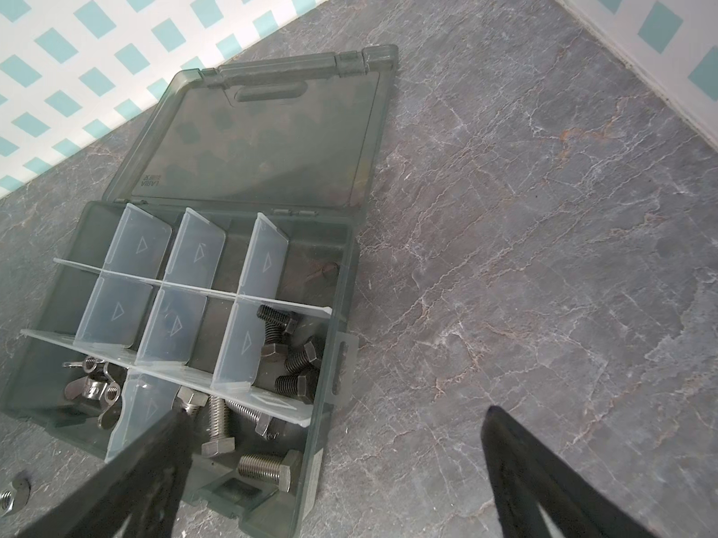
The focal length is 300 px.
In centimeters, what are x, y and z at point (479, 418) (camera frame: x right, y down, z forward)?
(8.1, 9.5, 21.6)

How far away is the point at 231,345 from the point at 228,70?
0.33 m

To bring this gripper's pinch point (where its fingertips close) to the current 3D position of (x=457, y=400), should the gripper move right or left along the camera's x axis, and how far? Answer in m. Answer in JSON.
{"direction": "right", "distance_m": 0.076}

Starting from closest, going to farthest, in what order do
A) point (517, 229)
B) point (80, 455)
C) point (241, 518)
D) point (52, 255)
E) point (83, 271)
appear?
point (241, 518), point (517, 229), point (80, 455), point (83, 271), point (52, 255)

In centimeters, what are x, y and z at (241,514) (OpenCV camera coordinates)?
(-7.3, 14.1, 18.5)

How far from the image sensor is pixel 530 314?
227 mm

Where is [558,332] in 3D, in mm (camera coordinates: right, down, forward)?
(136, 40, 220)

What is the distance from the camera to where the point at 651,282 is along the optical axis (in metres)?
0.22

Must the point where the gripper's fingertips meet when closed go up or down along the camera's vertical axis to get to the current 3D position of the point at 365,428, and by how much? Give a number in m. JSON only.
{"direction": "down", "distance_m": 0.063}

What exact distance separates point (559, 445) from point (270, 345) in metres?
0.20

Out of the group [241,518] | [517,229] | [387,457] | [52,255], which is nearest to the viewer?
[241,518]

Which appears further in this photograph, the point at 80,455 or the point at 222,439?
the point at 80,455

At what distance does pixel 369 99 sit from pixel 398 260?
16.7 centimetres

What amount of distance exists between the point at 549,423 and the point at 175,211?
1.095ft

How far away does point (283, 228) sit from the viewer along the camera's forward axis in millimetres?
257

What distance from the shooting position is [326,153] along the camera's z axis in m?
0.30

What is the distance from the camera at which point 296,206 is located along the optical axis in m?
0.29

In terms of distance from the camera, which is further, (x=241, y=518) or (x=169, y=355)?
(x=169, y=355)

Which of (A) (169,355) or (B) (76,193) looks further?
(B) (76,193)

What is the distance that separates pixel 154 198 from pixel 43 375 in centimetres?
19.3

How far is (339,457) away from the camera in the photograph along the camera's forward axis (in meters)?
0.23

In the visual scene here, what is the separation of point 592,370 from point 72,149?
27.42 inches

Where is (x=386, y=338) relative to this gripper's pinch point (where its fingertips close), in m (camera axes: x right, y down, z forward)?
(0.029, 0.004, 0.147)

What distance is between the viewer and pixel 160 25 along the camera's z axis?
14.18 inches

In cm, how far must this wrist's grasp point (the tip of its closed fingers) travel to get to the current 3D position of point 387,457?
14.9

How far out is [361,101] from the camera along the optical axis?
1.018ft

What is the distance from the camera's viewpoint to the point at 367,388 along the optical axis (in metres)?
0.24
